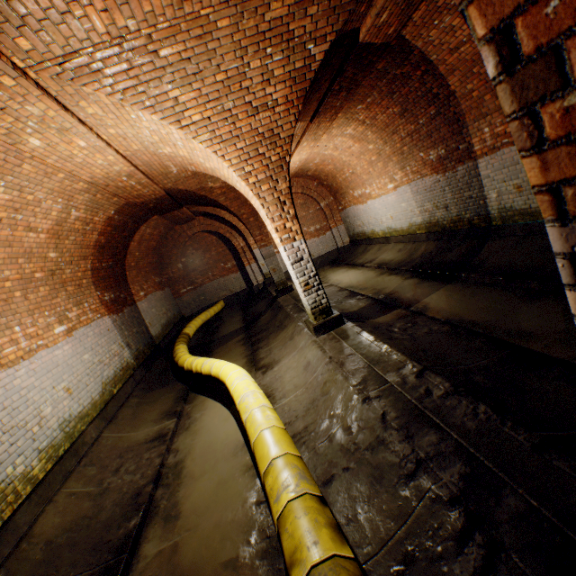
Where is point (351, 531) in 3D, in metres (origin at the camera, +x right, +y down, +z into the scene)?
(0.50, 1.92, 2.27)

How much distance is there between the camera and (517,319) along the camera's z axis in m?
4.27

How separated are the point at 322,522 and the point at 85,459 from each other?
460 cm

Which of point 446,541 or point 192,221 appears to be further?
point 192,221

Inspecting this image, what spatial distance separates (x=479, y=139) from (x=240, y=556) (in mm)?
8114

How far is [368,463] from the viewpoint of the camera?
262 centimetres

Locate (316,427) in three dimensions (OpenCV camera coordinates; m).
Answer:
(0.35, 1.72, 3.53)

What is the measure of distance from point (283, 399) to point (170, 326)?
8.97 metres

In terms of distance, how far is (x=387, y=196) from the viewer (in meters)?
10.5

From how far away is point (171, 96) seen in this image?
358cm

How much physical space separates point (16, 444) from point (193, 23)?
223 inches

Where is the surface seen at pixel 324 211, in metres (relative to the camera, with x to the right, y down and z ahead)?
(1.94, -4.05, 15.34)

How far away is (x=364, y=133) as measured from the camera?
883 cm

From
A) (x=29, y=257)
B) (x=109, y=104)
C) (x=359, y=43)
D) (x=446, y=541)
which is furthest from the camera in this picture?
(x=29, y=257)

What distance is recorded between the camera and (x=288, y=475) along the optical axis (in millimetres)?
2332

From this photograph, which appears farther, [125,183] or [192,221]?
[192,221]

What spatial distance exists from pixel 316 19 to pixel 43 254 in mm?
6006

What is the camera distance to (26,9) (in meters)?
2.23

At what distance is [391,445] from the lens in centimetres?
253

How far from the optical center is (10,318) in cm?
462

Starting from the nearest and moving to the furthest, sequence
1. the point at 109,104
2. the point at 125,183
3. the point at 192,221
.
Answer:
1. the point at 109,104
2. the point at 125,183
3. the point at 192,221

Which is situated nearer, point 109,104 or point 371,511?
point 371,511

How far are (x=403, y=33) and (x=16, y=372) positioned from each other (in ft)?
27.4
